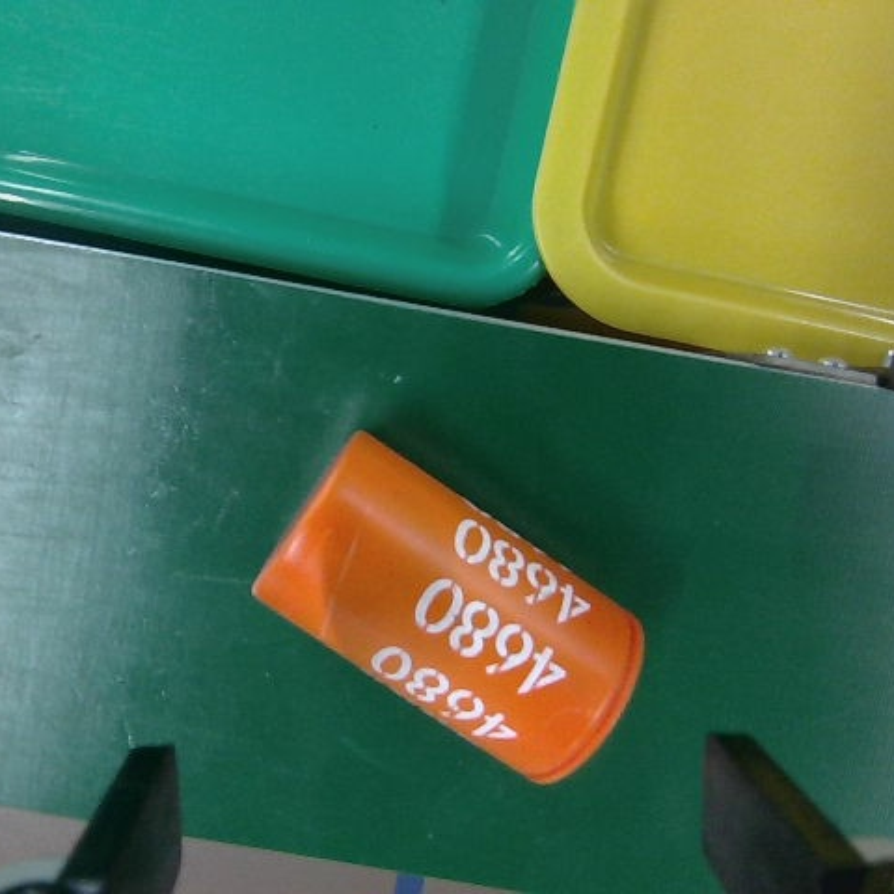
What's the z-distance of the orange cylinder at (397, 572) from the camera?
About 18.8 centimeters.
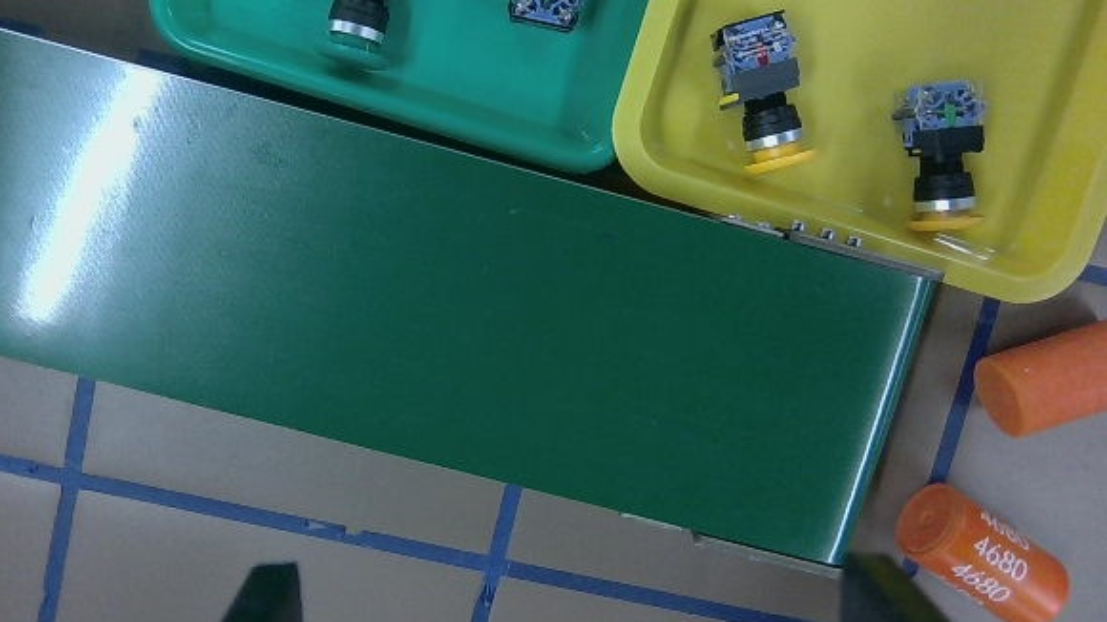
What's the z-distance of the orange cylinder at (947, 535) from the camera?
About 48.0 centimeters.
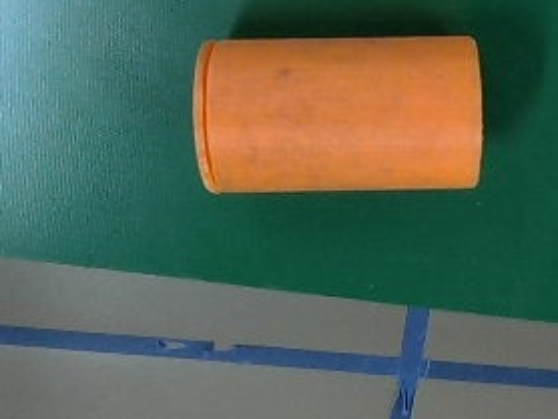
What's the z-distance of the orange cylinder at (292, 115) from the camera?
About 26.2 centimeters.
